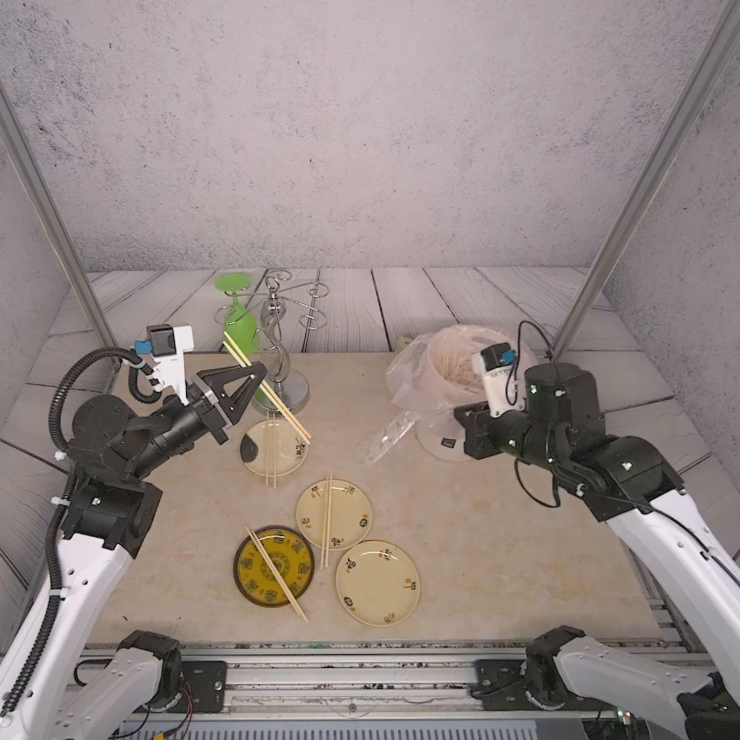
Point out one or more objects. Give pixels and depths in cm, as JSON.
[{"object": "yellow patterned plate", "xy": [291, 556], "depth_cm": 88.6}, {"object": "silver metal hook stand", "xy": [277, 287], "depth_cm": 91.0}]
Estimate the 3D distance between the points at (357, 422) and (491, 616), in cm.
47.6
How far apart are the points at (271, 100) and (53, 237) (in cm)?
53.1
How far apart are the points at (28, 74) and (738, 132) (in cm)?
115.9
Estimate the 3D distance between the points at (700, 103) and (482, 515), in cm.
81.9
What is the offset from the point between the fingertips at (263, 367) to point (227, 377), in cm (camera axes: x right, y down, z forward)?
-3.9, 1.4, -3.2
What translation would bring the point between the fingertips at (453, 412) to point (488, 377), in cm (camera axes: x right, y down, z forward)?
1.6, -5.2, -9.6
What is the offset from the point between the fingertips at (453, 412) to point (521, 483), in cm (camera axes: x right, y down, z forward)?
5.4, 8.6, -10.9
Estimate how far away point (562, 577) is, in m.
0.862
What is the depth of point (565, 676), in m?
0.624
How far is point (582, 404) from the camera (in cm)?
48.8
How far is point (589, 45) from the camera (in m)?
0.759
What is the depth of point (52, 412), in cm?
42.1
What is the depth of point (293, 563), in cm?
87.7
